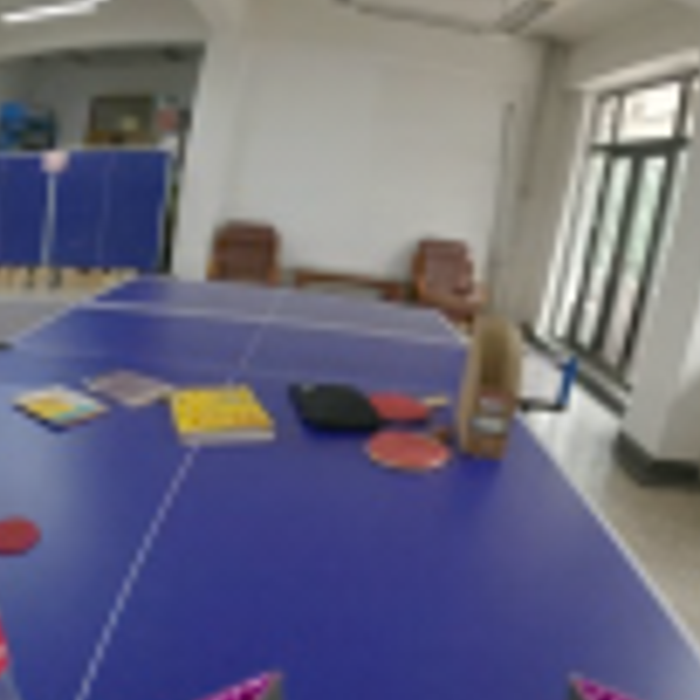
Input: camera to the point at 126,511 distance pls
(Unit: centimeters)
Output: 84.1 centimeters
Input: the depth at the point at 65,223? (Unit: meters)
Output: 6.611 meters
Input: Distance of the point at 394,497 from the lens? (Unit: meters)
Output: 0.991 meters
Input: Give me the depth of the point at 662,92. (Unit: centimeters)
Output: 467.9 centimeters
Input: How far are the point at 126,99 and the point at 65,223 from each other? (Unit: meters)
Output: 2.847 meters
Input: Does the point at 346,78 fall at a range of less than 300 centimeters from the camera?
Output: nope
